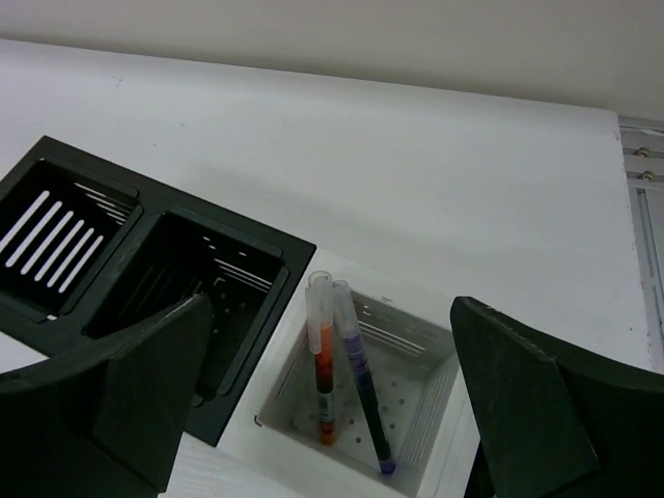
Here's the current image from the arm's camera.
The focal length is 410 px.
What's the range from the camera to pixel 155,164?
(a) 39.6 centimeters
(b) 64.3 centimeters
a
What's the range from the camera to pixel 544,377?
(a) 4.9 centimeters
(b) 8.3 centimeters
b
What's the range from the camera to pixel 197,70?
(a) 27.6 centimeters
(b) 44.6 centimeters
b
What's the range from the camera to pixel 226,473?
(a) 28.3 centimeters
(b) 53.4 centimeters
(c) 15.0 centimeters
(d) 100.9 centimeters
a
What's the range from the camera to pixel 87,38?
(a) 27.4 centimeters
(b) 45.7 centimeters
b
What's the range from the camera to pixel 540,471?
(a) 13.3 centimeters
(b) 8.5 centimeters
b
